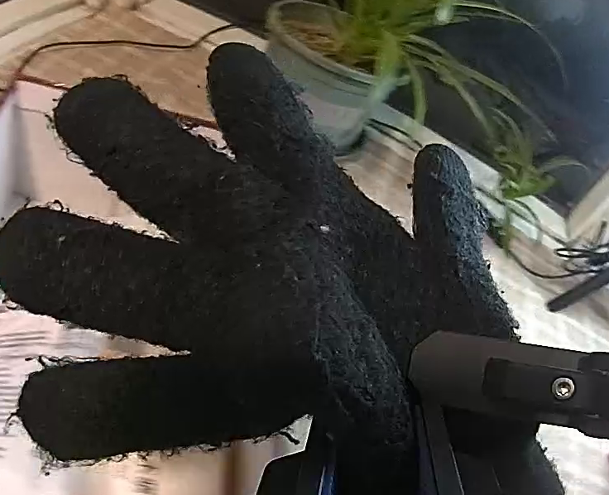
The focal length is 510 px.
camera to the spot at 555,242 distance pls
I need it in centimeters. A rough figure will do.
Estimated at 62 cm.
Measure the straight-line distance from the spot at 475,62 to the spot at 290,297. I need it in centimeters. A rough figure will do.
About 55 cm apart.
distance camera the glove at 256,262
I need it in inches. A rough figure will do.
Its depth is about 4 in.
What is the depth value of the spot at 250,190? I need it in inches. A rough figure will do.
Close to 5 in.
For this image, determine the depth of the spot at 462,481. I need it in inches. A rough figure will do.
Somewhere near 3 in.
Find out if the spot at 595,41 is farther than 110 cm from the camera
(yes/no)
No.
